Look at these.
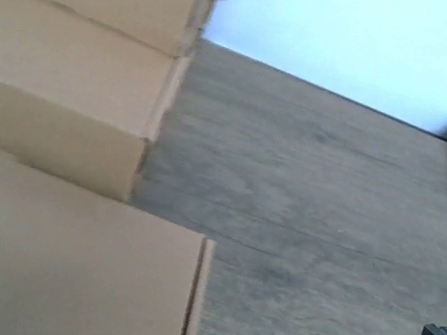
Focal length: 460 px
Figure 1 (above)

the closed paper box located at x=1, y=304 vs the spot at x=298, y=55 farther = spot at x=298, y=55
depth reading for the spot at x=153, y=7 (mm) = 282
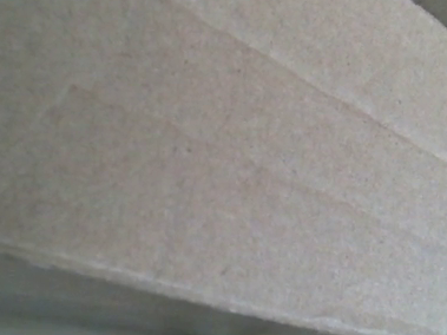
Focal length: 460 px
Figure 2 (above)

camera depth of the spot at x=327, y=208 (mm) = 99
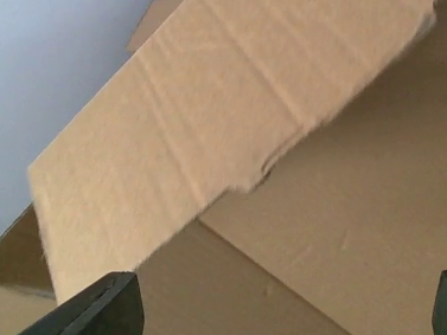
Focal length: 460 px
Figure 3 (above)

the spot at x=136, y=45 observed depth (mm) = 677
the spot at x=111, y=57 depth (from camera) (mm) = 822
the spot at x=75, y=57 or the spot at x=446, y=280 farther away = spot at x=75, y=57
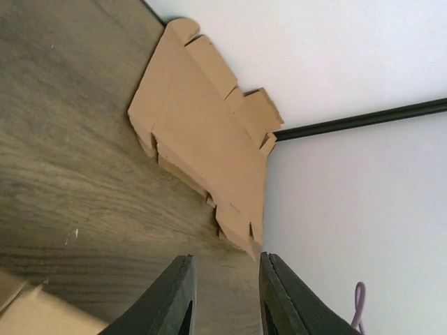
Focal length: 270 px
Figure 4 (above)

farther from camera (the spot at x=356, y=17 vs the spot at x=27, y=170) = spot at x=356, y=17
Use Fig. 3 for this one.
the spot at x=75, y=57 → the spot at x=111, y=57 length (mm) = 59
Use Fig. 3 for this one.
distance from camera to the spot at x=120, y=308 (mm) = 94
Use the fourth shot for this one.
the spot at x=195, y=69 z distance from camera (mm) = 647
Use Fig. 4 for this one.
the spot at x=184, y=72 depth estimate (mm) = 606
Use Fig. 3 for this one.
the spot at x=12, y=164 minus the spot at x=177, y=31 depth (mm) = 635
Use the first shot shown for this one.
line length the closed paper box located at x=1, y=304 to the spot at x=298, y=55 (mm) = 458
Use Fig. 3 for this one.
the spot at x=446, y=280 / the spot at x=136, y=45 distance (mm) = 643
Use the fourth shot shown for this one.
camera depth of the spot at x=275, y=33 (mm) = 612
